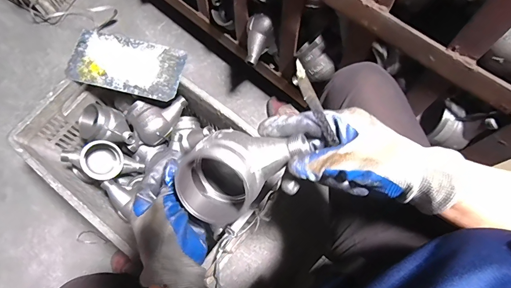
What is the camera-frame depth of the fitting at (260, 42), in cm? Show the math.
Edges: (257, 13), (254, 65)
Real size parallel to the image plane ≈ 11.7 cm
Apparent size = √((257 - 254)² + (65 - 13)²) = 52 px
Focal length ≈ 310 px
Depth = focal length · real size / apparent size = 310 · 11.7 / 52 = 69.8 cm
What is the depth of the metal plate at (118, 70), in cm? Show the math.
Edges: (72, 52), (180, 77)
Real size parallel to the image plane ≈ 23.1 cm
Apparent size = √((180 - 72)² + (77 - 52)²) = 111 px
Depth = focal length · real size / apparent size = 310 · 23.1 / 111 = 64.5 cm
